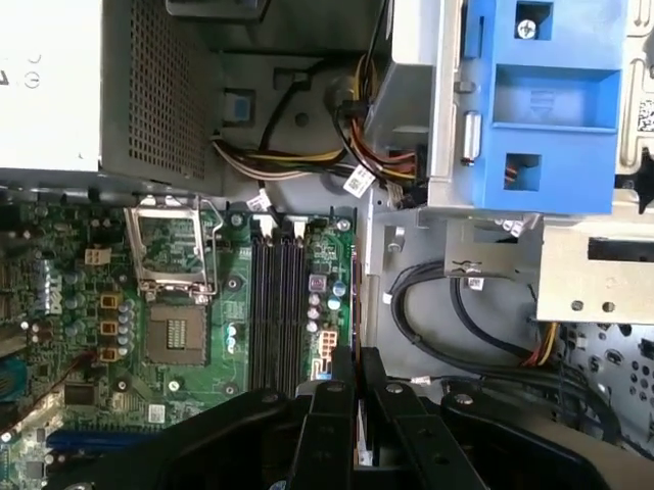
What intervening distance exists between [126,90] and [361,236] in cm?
17.6

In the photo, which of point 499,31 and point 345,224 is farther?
point 345,224

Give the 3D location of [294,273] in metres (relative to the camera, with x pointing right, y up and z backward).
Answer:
(-0.022, -0.015, -0.269)

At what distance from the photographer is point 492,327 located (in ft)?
0.97

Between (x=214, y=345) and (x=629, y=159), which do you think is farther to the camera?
(x=214, y=345)

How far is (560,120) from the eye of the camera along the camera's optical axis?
12.2 cm

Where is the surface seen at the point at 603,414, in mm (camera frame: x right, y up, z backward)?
(160, -96, -232)

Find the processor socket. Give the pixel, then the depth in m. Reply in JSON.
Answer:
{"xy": [174, 328], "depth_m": 0.277}

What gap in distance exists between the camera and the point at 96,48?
0.13 metres

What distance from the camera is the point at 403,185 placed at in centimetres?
25.5

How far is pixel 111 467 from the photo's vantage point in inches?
3.10

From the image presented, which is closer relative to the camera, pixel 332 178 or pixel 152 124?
pixel 152 124

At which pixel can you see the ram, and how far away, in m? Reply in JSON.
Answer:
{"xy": [355, 296], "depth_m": 0.281}

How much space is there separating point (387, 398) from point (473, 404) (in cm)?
2.3

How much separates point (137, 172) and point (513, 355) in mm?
273

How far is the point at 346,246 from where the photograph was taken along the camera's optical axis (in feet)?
0.90

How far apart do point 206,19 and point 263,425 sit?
4.88 inches

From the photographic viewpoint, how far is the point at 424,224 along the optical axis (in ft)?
0.48

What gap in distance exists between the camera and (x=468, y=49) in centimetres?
12.3
